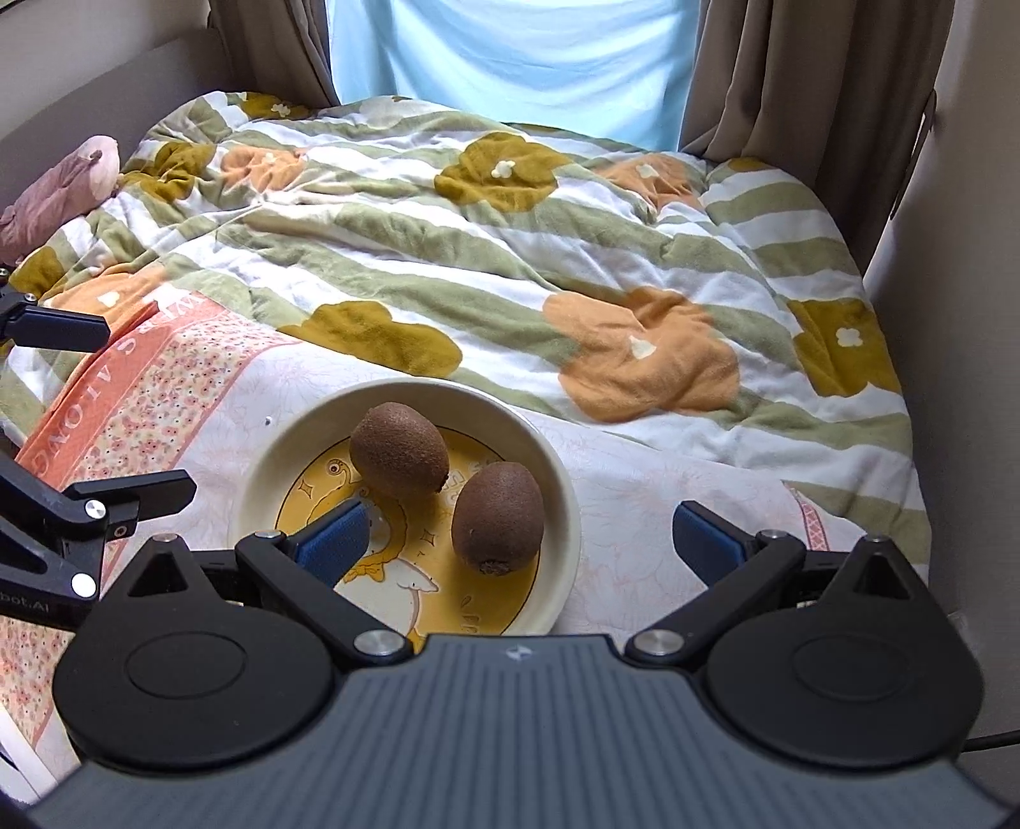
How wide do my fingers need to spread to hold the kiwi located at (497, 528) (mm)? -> 49
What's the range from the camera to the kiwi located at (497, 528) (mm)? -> 241
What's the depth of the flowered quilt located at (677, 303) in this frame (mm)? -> 681
